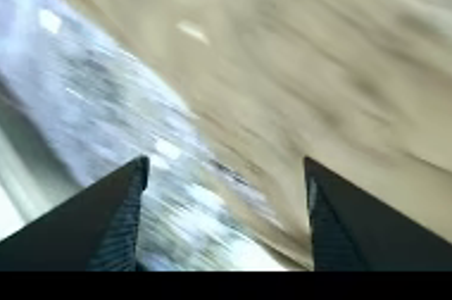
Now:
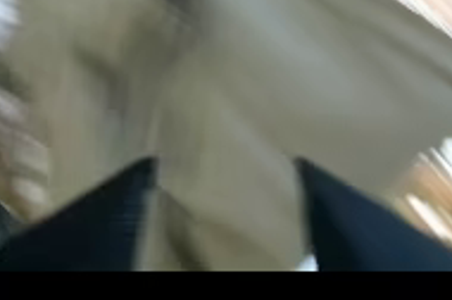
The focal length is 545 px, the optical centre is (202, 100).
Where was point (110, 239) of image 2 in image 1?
on the gripper
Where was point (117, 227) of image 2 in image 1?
on the gripper
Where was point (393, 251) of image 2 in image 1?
on the gripper
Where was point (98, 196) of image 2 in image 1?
on the gripper
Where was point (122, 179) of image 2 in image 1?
on the gripper
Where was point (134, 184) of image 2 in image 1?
on the gripper
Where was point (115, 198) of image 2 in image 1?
on the gripper
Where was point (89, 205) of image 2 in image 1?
on the gripper
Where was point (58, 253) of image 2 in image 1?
on the gripper
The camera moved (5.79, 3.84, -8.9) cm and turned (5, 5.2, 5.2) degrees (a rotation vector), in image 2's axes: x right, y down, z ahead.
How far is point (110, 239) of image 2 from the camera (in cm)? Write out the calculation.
In image 1: it moves with the camera, so can't triangulate
Depth ≈ 12.5 cm
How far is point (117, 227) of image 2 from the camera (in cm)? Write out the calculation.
In image 1: it moves with the camera, so can't triangulate
Depth ≈ 13.0 cm
